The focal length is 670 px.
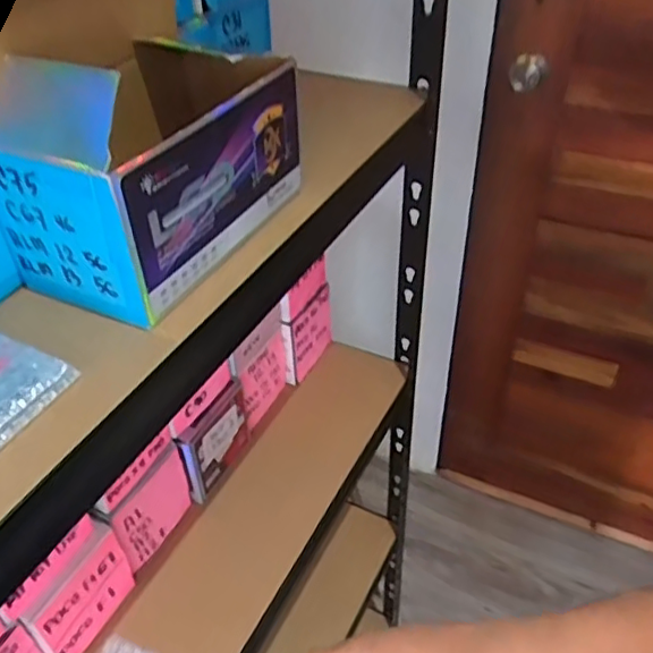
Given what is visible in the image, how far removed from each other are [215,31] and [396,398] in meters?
0.509

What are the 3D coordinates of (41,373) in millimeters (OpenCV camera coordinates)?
(-137, 23, 321)

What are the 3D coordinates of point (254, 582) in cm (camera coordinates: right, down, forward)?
(-8.5, 30.1, 78.4)

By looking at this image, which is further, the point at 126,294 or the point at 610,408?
the point at 610,408

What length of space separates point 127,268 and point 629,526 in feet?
4.978

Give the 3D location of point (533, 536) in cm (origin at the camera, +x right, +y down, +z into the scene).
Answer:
(49.5, 50.4, 160.0)

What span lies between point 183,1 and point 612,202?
88.8 centimetres

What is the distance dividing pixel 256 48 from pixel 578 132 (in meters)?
0.703

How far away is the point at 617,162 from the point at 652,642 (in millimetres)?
929

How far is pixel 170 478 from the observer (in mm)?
642

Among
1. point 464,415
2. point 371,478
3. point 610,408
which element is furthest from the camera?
point 371,478

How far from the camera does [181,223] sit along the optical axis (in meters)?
0.360

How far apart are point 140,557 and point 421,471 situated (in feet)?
3.797

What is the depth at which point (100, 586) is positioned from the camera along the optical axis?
1.877ft

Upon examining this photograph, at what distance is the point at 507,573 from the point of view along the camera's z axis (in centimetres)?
152.7

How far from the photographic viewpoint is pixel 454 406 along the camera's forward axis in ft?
5.046

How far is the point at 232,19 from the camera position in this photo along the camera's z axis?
499mm

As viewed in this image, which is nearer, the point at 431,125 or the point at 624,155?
the point at 431,125

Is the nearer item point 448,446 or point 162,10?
point 162,10

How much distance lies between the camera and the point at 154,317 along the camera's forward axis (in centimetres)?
35.9

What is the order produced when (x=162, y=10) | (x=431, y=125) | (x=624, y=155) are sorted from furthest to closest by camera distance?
(x=624, y=155) → (x=431, y=125) → (x=162, y=10)

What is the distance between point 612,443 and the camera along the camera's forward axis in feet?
4.716

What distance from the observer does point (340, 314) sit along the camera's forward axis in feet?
4.415
